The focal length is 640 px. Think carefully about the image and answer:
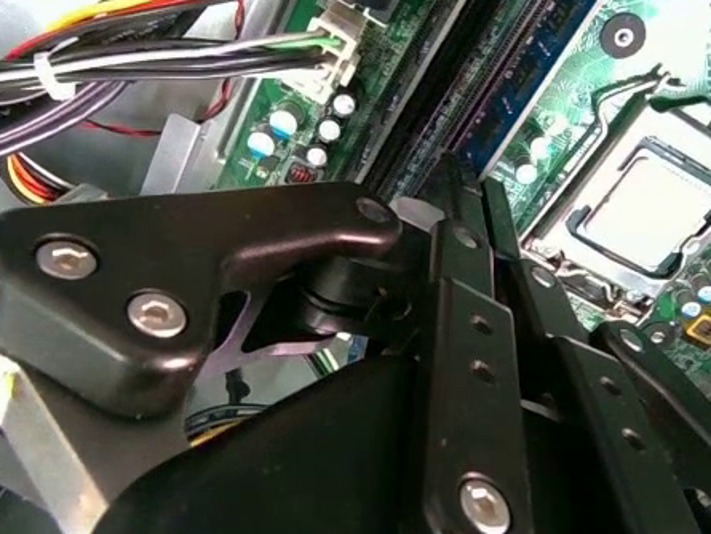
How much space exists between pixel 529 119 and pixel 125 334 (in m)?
0.14

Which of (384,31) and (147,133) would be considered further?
(147,133)

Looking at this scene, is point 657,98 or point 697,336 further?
point 697,336

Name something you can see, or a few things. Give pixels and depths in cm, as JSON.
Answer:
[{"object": "thin blue-green strip", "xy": [555, 15], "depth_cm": 15.6}]

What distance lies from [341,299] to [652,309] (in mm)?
134

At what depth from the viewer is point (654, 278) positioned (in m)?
0.19

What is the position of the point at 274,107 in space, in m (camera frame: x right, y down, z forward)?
(-0.023, -0.046, 0.182)

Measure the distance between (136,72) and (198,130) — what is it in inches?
2.71

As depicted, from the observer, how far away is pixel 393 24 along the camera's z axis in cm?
16.4

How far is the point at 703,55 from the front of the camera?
15.9 centimetres

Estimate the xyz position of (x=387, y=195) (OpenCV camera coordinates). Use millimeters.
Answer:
(10, -22, 191)

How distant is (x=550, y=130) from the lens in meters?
0.18

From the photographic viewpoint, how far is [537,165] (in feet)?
0.60

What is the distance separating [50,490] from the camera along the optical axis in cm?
7.4

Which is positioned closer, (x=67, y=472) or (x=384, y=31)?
(x=67, y=472)

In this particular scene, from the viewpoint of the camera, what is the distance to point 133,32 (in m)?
0.13

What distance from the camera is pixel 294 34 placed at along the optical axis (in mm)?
142

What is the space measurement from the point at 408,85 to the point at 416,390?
93 mm
